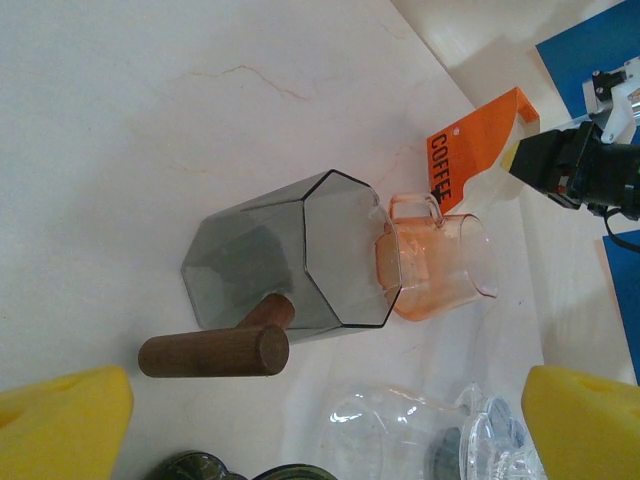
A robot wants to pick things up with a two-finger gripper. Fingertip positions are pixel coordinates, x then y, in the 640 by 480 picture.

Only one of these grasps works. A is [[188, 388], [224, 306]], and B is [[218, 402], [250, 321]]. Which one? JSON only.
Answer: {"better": "B", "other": "blocked"}

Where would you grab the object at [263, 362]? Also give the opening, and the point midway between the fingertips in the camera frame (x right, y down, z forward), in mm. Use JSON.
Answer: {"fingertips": [[179, 380], [254, 319]], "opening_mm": 43, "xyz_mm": [-42, 45, 164]}

